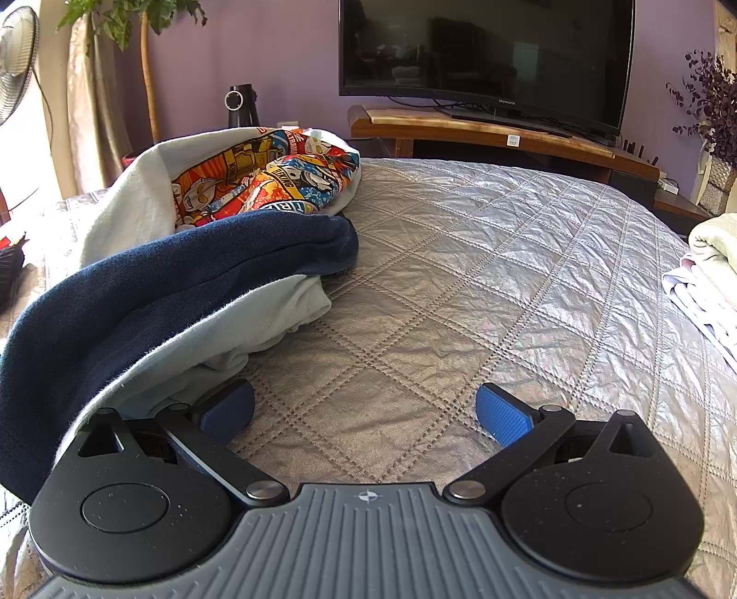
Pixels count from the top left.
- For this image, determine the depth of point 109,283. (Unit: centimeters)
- roughly 9.2 cm
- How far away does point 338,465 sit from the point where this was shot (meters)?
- roughly 0.129 m
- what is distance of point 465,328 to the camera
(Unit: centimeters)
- roughly 19.4 cm
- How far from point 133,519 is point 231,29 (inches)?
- roughly 57.9 in
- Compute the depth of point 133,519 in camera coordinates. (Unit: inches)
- roughly 1.6 in
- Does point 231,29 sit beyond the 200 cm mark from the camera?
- no
